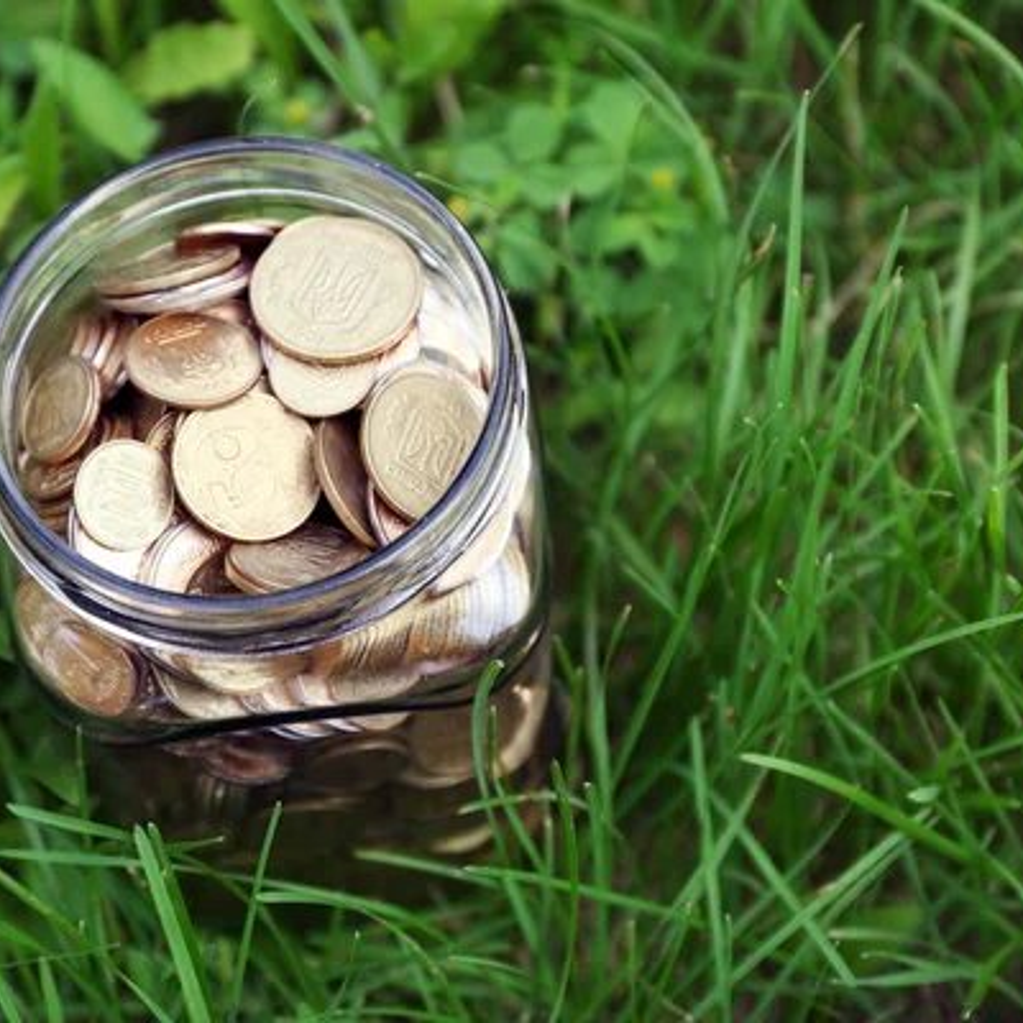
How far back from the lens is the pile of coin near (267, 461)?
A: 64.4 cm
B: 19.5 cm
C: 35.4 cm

C

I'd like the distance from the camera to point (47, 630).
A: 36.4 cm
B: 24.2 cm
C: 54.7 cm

A

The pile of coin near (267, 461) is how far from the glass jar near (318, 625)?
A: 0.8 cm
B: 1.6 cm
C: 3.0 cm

C

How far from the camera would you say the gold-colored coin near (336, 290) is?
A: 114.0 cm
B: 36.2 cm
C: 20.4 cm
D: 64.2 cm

B

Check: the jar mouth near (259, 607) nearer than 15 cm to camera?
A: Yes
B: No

B

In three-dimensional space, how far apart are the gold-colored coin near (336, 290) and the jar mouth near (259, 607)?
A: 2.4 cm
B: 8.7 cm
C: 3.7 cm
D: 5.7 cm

D

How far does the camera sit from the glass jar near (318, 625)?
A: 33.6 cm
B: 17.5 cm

A

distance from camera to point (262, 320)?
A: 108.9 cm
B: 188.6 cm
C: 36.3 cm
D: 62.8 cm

C

